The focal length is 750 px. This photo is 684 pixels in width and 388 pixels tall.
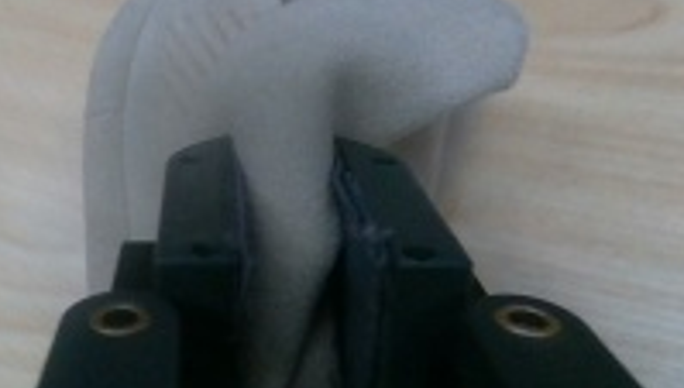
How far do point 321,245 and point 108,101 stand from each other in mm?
87

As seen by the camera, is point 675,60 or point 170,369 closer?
point 170,369

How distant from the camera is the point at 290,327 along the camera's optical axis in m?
0.095

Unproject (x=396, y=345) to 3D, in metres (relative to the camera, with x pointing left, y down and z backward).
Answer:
(-0.005, 0.016, -0.081)

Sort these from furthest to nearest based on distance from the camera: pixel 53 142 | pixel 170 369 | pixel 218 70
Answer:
pixel 53 142 > pixel 218 70 > pixel 170 369

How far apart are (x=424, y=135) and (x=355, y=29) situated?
2.4 cm

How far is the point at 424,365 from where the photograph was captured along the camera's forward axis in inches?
3.23

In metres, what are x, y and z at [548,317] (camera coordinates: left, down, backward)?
(-0.019, 0.012, -0.078)

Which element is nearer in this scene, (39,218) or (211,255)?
(211,255)

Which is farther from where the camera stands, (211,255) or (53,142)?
(53,142)

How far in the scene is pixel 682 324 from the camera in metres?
0.148

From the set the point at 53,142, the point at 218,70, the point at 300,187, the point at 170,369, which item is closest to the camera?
the point at 170,369

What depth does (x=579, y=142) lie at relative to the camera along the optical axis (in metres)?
0.168

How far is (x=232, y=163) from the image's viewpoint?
10.1 cm

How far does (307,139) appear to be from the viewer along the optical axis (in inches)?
4.67

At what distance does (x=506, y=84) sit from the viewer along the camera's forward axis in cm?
14.8

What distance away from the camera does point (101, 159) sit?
0.159 metres

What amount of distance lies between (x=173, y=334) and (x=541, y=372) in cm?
3.3

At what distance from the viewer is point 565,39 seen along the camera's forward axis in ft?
0.596

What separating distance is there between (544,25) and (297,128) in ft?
0.286

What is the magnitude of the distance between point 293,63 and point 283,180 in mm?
35

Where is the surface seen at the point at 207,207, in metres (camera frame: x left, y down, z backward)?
(0.016, 0.002, -0.087)

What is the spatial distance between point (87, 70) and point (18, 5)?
0.034m
